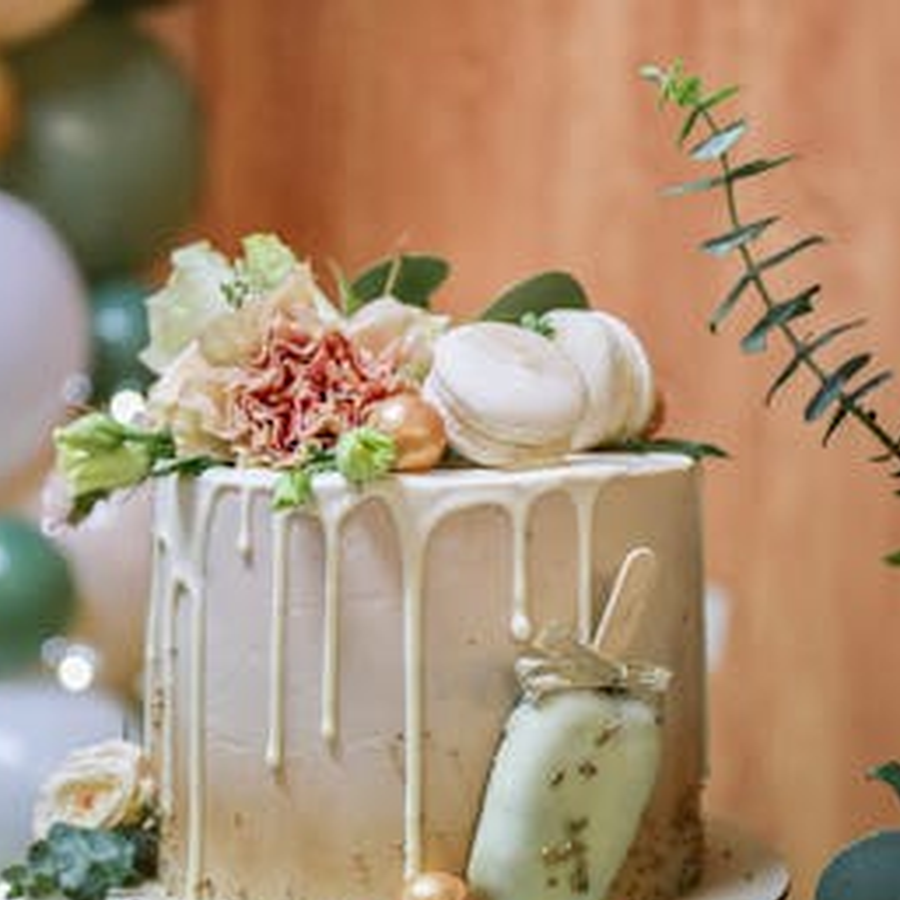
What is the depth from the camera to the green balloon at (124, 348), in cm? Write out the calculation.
Edges: (106, 282), (105, 402)
Real size parallel to the image plane: about 12.8 cm
Size in the image = sqrt((106 - 105)^2 + (402 - 282)^2) = 120 px
Focal length: about 2380 px
Depth = focal length * real size / size in the image = 2380 * 12.8 / 120 = 253.9 cm
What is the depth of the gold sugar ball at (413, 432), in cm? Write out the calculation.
Edges: (392, 395), (432, 469)
Real size parallel to the image plane: about 5.1 cm
Size in the image = sqrt((432 - 392)^2 + (469 - 395)^2) = 84 px
Depth = focal length * real size / size in the image = 2380 * 5.1 / 84 = 144.5 cm
